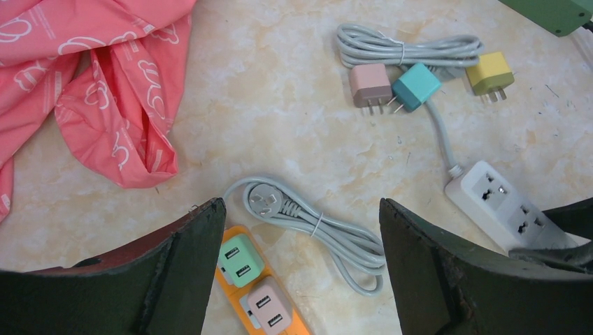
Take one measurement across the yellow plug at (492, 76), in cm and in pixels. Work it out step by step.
True span ≈ 5.0 cm
Edge pixels: (472, 87), (510, 68)
Span in pixels = √((510 - 472)² + (87 - 68)²) = 42 px
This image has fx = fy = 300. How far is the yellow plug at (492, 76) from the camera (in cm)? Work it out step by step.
Depth = focal length × true span / span in pixels = 300 × 5.0 / 42 = 35.7 cm
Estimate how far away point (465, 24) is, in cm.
41.0
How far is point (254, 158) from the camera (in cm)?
35.3
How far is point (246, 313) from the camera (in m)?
0.29
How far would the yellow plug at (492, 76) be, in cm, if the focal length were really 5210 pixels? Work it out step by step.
Depth = focal length × true span / span in pixels = 5210 × 5.0 / 42 = 620.2 cm
